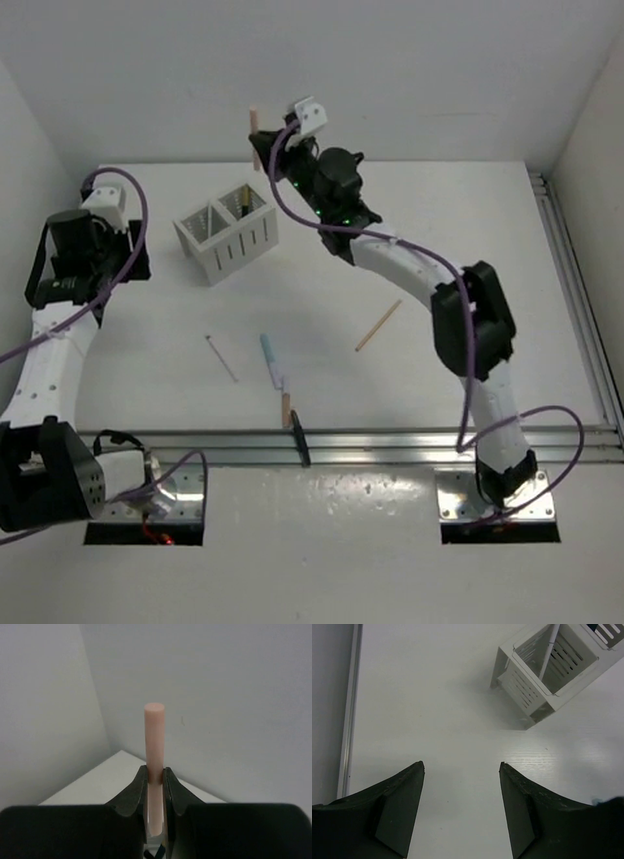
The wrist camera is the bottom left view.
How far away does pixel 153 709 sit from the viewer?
0.363ft

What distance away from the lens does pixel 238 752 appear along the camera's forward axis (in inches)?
17.02

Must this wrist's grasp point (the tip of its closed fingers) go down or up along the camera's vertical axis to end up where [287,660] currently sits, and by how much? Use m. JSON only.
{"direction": "up", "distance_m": 0.153}

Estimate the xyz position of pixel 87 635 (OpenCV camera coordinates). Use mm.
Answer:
(-222, -332, 580)

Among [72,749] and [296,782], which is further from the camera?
[72,749]

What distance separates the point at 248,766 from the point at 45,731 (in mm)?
597

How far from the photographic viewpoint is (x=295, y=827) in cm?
3.2

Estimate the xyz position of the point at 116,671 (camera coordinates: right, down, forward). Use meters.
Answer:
(-0.128, -0.215, 0.573)

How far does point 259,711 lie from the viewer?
1.188ft

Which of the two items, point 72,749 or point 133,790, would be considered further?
point 72,749

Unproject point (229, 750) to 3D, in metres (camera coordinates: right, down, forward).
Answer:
(0.163, 0.015, 0.446)

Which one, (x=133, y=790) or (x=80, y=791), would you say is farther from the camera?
(x=80, y=791)

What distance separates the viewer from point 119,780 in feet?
2.02

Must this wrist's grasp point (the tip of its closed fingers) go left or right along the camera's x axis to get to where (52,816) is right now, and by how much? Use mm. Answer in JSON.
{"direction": "left", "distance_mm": 16}

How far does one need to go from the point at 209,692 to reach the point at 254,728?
0.12 metres

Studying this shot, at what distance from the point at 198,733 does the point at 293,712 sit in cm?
20.8

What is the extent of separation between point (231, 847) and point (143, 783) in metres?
0.08

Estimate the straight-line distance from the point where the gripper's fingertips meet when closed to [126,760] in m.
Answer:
0.56

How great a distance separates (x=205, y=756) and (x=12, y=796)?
597 millimetres

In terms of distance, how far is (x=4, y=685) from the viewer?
489 mm

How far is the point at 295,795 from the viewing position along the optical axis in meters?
0.39

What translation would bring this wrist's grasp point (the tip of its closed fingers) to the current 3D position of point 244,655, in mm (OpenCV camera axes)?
(153, -176, 186)

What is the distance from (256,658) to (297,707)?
10.9 centimetres

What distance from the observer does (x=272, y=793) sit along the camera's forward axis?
1.388 ft

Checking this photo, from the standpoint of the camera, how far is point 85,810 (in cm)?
3.4

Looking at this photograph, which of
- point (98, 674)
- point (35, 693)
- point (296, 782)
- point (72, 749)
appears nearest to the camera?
point (296, 782)

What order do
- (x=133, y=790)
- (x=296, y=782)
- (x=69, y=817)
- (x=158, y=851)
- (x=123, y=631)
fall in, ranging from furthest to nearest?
(x=123, y=631) → (x=296, y=782) → (x=158, y=851) → (x=133, y=790) → (x=69, y=817)
